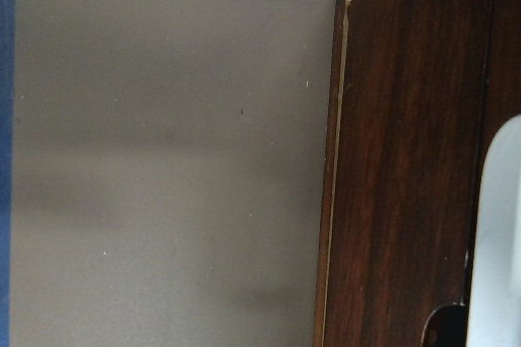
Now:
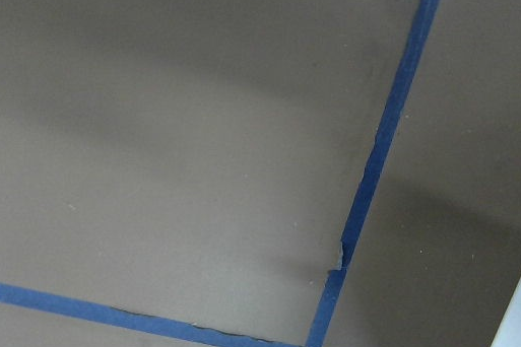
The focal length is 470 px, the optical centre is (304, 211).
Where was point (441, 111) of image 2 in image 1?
[68, 82]
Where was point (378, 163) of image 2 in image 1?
[3, 161]
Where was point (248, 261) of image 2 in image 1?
out of view
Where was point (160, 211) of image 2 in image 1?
out of view
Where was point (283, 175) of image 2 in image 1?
out of view
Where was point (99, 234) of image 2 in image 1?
out of view
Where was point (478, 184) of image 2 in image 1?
[151, 158]
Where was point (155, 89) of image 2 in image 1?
out of view
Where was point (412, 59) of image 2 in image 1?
[4, 27]
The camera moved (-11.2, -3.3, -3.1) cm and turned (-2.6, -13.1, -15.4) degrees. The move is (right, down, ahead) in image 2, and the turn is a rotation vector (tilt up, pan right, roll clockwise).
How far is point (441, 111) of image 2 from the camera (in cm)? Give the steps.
In image 1: (68, 82)
Lens distortion: small
Without the rotation = (68, 82) rotated by (2.6, 13.1, 15.4) degrees = (229, 28)
Parallax in x = 229 - 441 = -212 px
Pixels from centre = 229 - 304 = -75 px
Depth = (focal length · move right - pixels from centre · move ahead) / parallax = (470 · (-11.2) - (-75) · (-3.1)) / (-212) = (-5264 - 232.5) / (-212) = -5496.5 / (-212) = 25.9 cm
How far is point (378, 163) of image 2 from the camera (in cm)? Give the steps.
In image 1: (3, 161)
Lens distortion: small
Without the rotation = (3, 161) rotated by (2.6, 13.1, 15.4) degrees = (158, 88)
Parallax in x = 158 - 378 = -220 px
Pixels from centre = 158 - 304 = -146 px
Depth = (focal length · move right - pixels from centre · move ahead) / parallax = (470 · (-11.2) - (-146) · (-3.1)) / (-220) = (-5264 - 452.6) / (-220) = -5716.6 / (-220) = 26.0 cm
